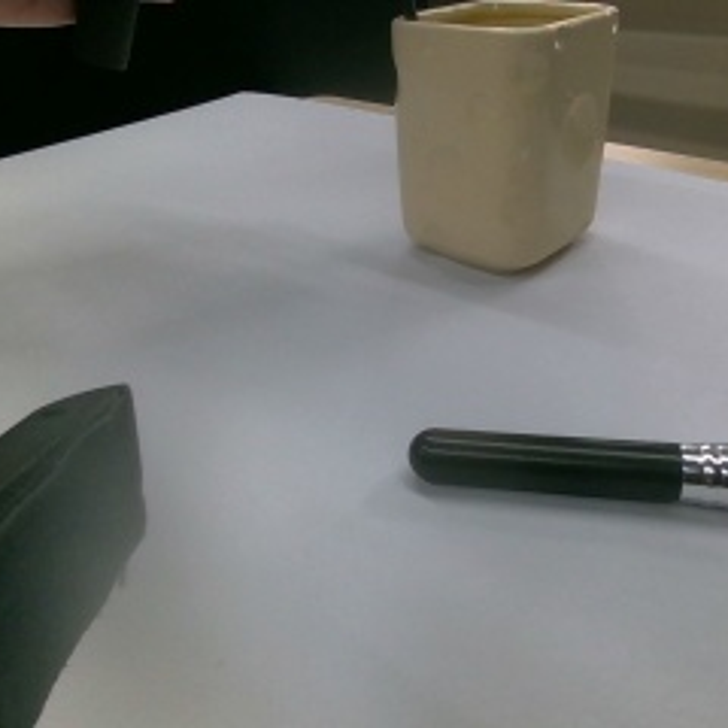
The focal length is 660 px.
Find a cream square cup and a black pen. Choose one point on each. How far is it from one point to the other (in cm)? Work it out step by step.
Cream square cup: at (505, 65), depth ≈ 25.9 cm
Black pen: at (535, 462), depth ≈ 19.4 cm
Offset in the image plane ≈ 14.7 cm
Depth offset = 25.9 - 19.4 = 6.5 cm
Straight-line distance = √(offset in the image plane² + depth offset²) = √(14.7² + 6.5²) = 16.1 cm
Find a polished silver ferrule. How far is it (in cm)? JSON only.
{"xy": [720, 465], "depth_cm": 18.5}
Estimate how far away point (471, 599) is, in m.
0.172
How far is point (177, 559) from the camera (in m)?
0.189
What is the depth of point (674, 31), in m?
1.332
